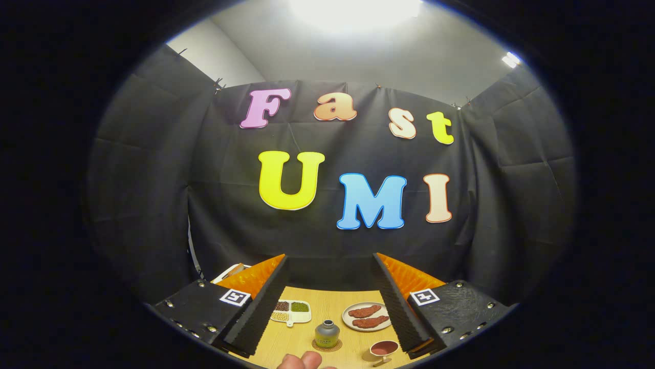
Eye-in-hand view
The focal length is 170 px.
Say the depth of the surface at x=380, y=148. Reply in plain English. The distance between the lens and the surface at x=380, y=148 is 795 millimeters.
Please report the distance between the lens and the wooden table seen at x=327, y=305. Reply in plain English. The scene depth at the wooden table seen at x=327, y=305 is 533 millimeters.
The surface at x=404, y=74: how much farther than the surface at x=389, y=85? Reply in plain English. The depth of the surface at x=404, y=74 minus the depth of the surface at x=389, y=85 comes out to 305 millimeters.
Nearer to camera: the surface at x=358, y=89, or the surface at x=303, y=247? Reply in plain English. Depth-wise, of the surface at x=358, y=89 and the surface at x=303, y=247, the nearer is the surface at x=303, y=247.
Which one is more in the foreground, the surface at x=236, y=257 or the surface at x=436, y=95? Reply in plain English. For the surface at x=236, y=257 versus the surface at x=436, y=95, closer to the camera is the surface at x=236, y=257.
